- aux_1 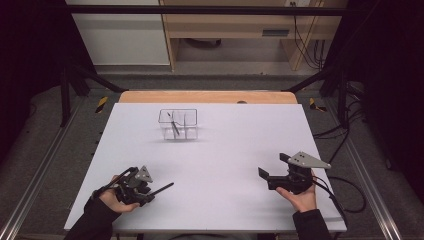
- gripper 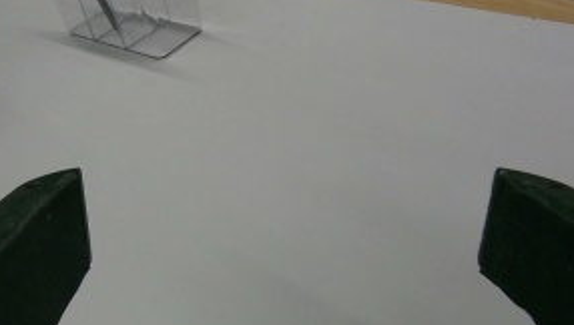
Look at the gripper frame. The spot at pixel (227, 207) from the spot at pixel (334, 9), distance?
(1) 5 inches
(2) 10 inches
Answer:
2
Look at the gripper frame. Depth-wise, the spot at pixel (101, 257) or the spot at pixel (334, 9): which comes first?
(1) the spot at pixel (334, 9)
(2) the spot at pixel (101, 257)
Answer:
2
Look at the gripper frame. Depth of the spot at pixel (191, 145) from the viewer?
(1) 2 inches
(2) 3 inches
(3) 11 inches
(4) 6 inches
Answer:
3
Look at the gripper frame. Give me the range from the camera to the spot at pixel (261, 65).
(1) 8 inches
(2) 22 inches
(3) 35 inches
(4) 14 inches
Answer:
4
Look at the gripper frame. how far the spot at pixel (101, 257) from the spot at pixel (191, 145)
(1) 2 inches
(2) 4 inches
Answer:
2
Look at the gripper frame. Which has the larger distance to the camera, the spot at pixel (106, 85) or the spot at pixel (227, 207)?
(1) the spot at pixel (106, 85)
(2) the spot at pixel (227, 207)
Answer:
1
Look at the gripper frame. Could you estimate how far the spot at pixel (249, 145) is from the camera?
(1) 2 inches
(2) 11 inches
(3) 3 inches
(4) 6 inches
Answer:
2
